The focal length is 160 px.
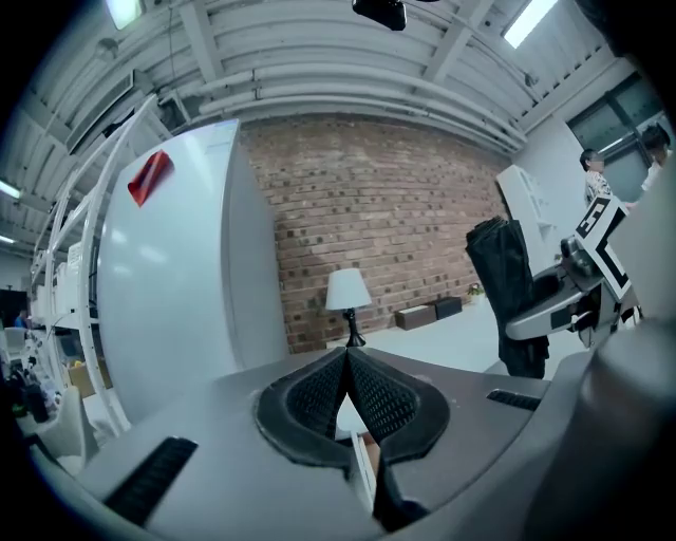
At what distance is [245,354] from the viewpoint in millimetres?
297

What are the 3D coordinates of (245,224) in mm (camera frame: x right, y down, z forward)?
(-271, -128, 407)

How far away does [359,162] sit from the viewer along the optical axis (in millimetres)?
996

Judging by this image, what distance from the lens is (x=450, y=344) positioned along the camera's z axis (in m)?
0.491

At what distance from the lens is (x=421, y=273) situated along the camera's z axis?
94.5cm

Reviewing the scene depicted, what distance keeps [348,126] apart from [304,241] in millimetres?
1053

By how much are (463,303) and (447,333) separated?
0.535 metres

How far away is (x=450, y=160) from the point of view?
114.4 cm

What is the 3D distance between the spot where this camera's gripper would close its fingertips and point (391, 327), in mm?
861

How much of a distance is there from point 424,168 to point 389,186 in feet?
1.375

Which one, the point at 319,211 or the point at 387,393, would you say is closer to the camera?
the point at 387,393

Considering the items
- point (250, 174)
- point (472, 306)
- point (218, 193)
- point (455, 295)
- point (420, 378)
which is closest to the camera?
point (420, 378)

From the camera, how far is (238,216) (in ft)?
1.172

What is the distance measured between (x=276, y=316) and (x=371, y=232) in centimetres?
68.7

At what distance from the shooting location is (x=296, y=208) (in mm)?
894

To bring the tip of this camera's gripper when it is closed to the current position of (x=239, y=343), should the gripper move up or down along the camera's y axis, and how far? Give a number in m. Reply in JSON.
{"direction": "down", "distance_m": 0.101}

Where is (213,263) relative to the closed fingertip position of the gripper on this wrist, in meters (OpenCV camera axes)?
(-0.239, -0.064, 0.137)

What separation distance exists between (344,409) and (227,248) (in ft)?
1.422

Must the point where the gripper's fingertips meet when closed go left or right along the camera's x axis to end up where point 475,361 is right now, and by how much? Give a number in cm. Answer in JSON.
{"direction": "right", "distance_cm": 38.4}

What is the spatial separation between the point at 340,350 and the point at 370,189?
106.5 cm

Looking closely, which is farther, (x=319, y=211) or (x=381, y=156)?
(x=381, y=156)

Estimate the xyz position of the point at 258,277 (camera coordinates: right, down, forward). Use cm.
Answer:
(-26.6, 2.5, 48.1)

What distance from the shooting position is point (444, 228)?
101.5 cm

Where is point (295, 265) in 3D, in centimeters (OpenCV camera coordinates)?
(-24.9, -2.1, 85.1)

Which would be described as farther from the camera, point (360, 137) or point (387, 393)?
point (360, 137)

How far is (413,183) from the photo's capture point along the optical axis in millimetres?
1032

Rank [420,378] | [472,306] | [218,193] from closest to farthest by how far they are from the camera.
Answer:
[420,378] < [218,193] < [472,306]
